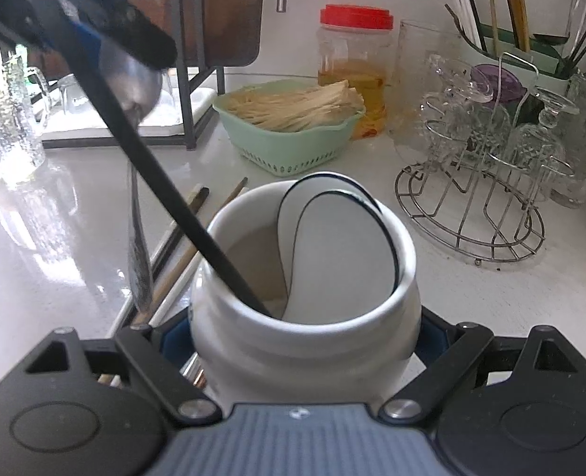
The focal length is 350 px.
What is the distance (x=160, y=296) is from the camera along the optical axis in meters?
0.234

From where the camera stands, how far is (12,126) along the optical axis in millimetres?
321

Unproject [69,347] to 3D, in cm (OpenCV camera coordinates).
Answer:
(-5.6, 2.8, 7.1)

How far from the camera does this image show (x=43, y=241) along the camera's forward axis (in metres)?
0.271

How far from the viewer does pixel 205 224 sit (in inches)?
11.64

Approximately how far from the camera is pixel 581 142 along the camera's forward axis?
0.255 metres

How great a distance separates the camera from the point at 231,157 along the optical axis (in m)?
0.381

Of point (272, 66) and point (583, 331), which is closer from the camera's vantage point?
point (583, 331)

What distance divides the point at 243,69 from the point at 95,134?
9.53 inches

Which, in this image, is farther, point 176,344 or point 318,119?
point 318,119

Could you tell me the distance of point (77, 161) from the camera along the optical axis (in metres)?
0.377

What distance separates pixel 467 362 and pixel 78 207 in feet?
1.185

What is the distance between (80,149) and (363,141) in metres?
0.380

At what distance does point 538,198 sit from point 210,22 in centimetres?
45.8

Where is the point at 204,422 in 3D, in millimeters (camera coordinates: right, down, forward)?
(-16, 34, 55)

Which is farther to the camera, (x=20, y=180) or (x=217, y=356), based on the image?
(x=20, y=180)

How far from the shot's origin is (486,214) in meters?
0.309
